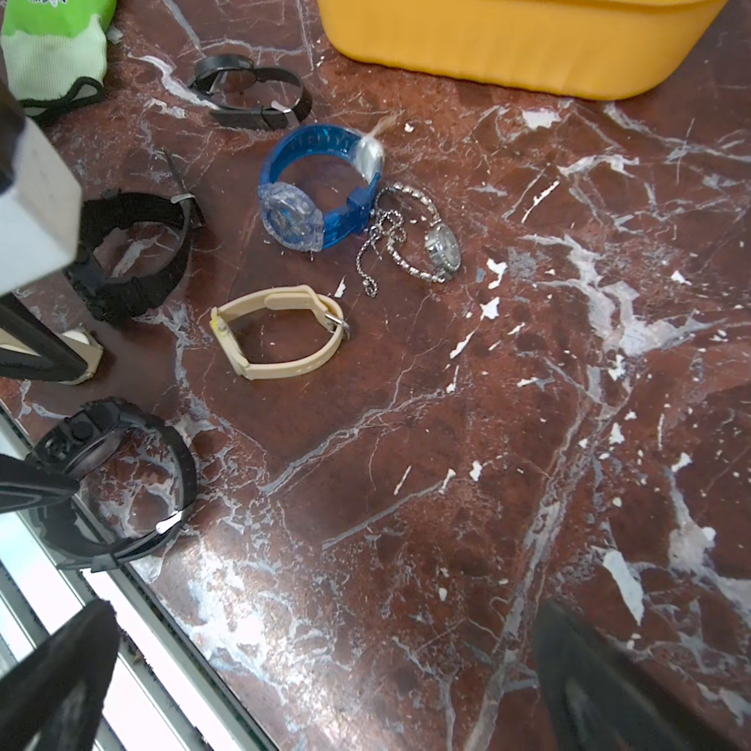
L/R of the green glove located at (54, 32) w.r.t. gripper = left
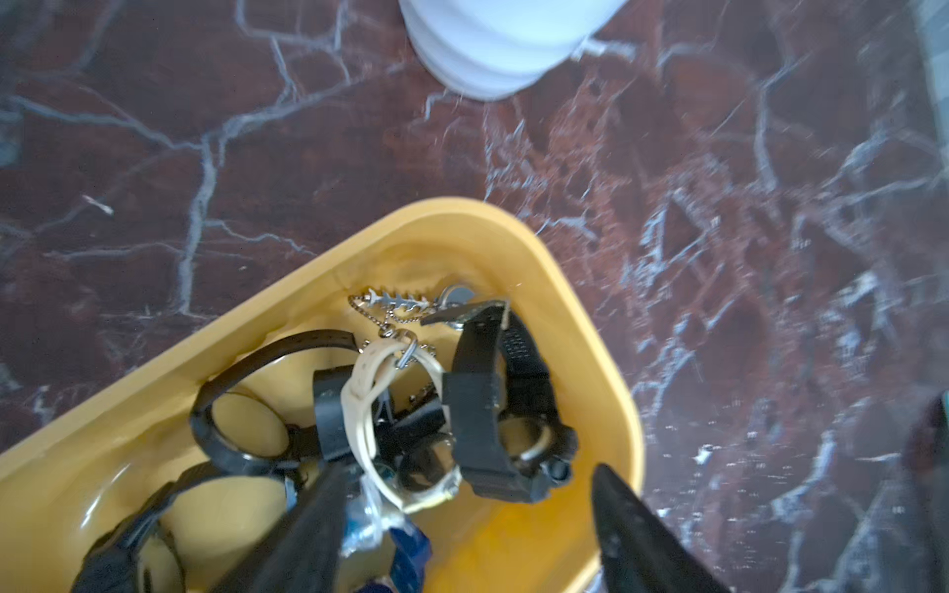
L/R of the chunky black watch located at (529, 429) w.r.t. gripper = right
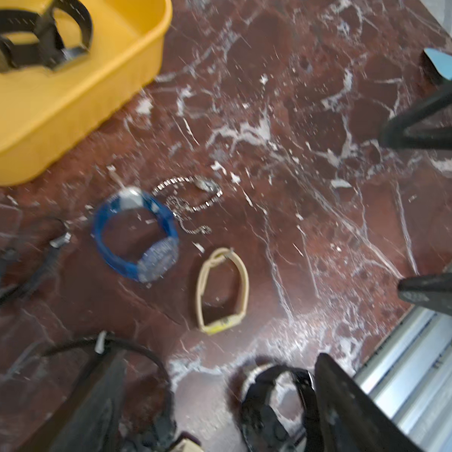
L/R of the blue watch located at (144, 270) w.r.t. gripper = left
